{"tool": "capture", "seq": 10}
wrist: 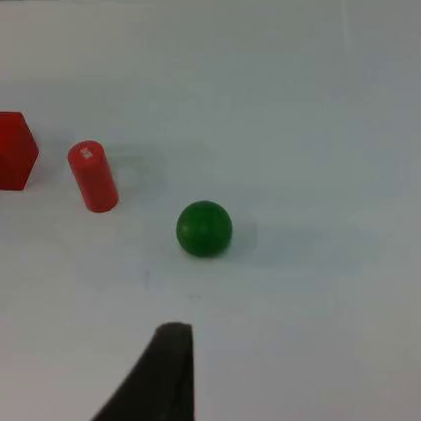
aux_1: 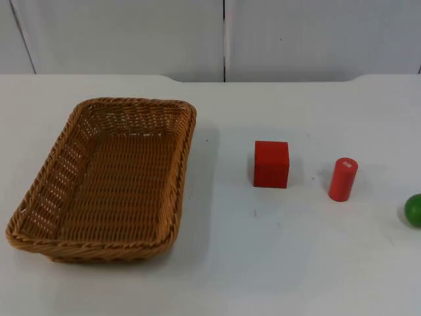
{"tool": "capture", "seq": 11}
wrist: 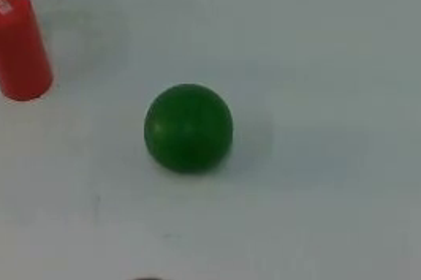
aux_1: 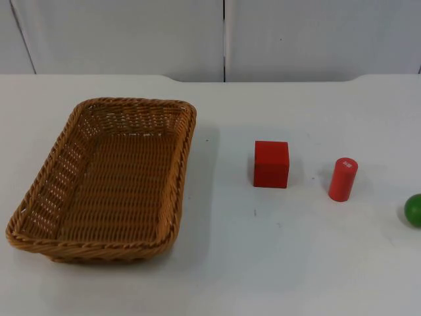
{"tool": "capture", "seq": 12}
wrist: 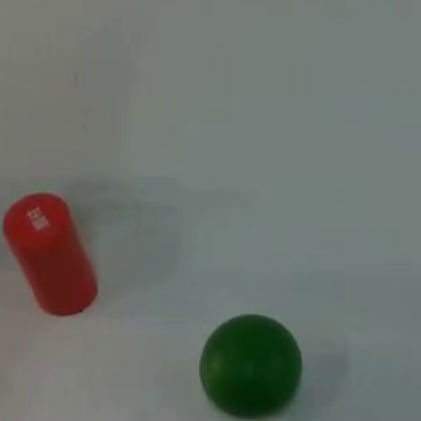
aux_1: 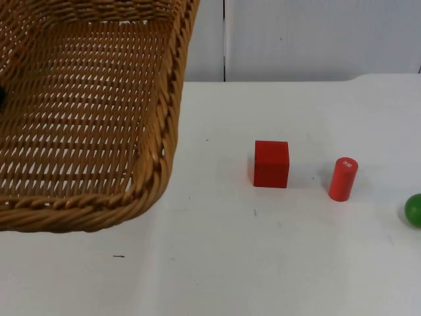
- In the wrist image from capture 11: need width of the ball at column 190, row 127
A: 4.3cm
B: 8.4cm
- A
